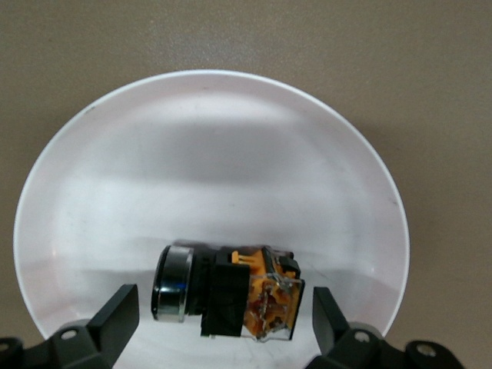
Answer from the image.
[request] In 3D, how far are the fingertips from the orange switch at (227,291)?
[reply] approximately 3.3 cm
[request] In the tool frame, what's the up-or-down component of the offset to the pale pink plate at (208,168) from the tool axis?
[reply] 7.0 cm up
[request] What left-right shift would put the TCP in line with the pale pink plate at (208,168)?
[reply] 0.8 cm left
